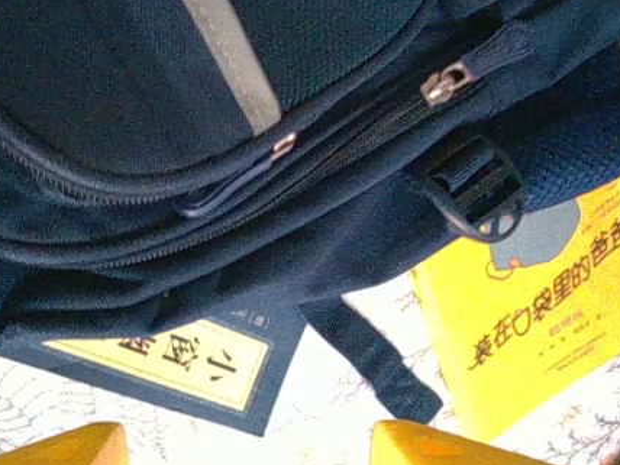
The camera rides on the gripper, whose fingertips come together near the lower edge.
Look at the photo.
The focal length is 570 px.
Centering the tool tip on the bag @ (61,65) calls for a sideways translation of 4.3 centimetres left.
In the gripper frame, the vertical correction needed to align with the strap buckle @ (477,186) is 0.5 centimetres up.
In this image, the strap buckle @ (477,186) sits on the gripper's right.
